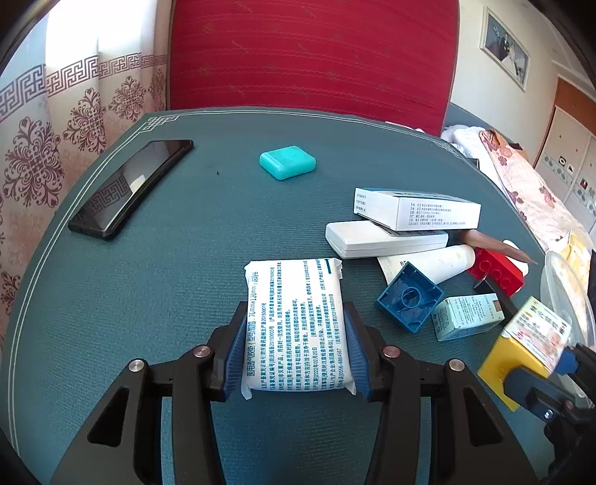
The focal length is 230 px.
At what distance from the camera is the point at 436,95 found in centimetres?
105.2

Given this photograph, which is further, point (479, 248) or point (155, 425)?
point (479, 248)

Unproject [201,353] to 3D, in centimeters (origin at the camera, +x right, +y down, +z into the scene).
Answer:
(-3.4, 3.9, 7.5)

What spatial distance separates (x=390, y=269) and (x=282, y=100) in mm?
1092

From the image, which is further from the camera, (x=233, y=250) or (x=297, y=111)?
(x=297, y=111)

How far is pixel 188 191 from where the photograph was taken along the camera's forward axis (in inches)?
7.65

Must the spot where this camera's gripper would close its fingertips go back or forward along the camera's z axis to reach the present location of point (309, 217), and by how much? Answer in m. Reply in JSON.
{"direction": "forward", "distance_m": 0.058}

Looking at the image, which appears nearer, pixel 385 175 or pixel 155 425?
pixel 155 425

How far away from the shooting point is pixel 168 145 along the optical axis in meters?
0.235

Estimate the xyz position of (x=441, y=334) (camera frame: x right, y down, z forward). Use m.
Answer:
(0.100, 0.056, 0.123)

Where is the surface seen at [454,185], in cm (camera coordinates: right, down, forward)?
(26.2, -10.4, 29.4)

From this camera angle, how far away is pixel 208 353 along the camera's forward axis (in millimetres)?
75

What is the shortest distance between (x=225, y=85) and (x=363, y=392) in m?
1.161

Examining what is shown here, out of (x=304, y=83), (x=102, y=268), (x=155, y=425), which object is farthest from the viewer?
(x=304, y=83)

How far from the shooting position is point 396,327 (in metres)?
0.132

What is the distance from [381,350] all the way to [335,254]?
3.76 inches

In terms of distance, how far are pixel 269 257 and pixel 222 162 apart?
0.142m

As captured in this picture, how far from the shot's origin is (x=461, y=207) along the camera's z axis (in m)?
0.153

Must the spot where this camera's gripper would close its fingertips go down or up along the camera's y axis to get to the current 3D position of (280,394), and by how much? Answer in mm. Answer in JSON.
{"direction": "down", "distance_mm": 39}

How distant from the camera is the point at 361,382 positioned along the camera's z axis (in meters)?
0.071

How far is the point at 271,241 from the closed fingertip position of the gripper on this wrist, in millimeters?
56

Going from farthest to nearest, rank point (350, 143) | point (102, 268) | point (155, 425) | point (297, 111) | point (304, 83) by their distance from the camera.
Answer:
point (304, 83)
point (297, 111)
point (350, 143)
point (102, 268)
point (155, 425)

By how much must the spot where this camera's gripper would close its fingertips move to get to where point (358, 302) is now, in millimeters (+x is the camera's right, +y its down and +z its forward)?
(43, -1, 13)

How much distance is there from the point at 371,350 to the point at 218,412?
0.080m

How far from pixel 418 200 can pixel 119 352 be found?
8.52 inches

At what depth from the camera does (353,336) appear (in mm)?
89

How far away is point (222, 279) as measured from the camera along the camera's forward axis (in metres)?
0.140
